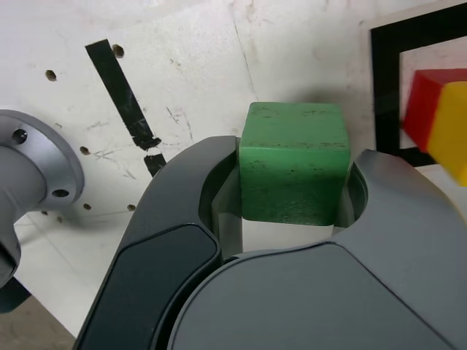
Question: How much jaw opening does the green cube require?
Answer: I'd estimate 3.8 cm.

Question: Let me know the depth of the green cube.
Answer: Approximately 9.8 cm.

